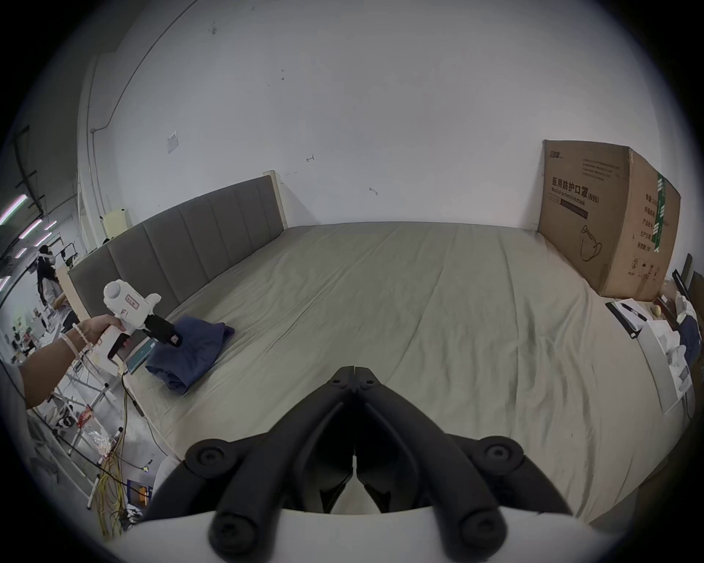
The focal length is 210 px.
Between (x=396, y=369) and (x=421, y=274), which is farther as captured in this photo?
(x=421, y=274)

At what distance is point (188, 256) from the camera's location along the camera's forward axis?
0.654 meters

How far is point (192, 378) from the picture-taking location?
333 millimetres

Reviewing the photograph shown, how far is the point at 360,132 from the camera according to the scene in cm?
87.3

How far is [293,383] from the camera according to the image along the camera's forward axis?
1.115 feet

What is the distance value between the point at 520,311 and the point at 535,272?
0.246 meters

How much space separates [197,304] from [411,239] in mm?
859

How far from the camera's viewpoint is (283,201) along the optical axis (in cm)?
120.4

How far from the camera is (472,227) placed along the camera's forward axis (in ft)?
2.906

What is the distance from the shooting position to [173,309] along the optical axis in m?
0.601

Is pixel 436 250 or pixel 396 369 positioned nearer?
pixel 396 369

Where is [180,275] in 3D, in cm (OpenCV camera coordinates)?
(-65.6, -2.7, 62.6)

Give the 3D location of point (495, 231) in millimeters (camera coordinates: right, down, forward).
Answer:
(682, -240, 823)

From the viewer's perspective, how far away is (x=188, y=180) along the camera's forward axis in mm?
1277

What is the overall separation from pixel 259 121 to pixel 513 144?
1402mm

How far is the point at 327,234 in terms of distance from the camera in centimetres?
101.9

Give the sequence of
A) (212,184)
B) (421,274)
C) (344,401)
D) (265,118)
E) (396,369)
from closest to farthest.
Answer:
(344,401) → (396,369) → (421,274) → (265,118) → (212,184)

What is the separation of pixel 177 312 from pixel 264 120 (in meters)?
1.132

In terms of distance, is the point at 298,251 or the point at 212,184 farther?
the point at 212,184

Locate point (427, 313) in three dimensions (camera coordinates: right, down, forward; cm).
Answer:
(17.1, 7.0, 44.9)

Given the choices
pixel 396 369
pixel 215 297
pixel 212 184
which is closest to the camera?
pixel 396 369

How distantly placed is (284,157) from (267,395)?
1205 millimetres

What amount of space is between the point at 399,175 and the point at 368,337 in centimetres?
86.4
